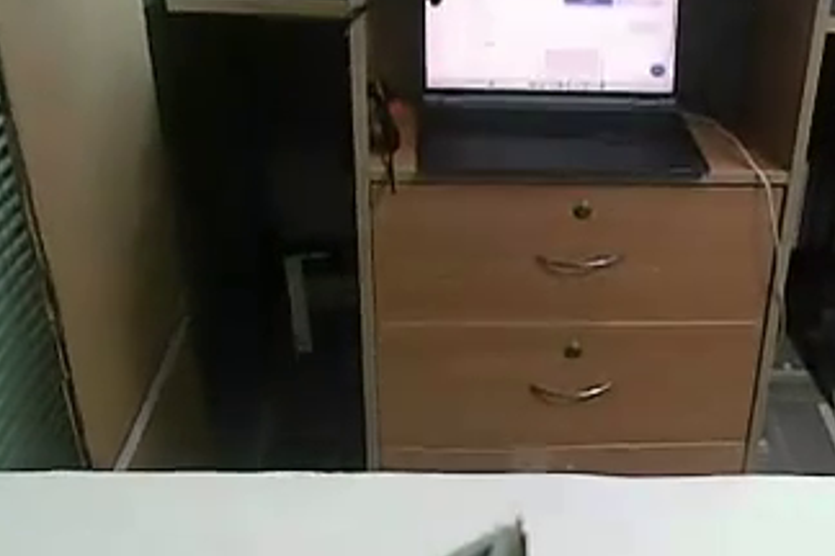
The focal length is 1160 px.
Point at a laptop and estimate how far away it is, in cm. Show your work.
Position in the image: (550, 32)
Opposite edges: (425, 46), (675, 52)
Size in pixels = √((675 − 425)² + (52 − 46)²) = 250 px
True size ≈ 39.8 cm
Distance from the camera = focal length × true size / size in pixels = 1160 × 39.8 / 250 = 184.7 cm
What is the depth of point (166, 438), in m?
1.959
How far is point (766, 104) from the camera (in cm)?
180.7
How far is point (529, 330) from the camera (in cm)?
184.4
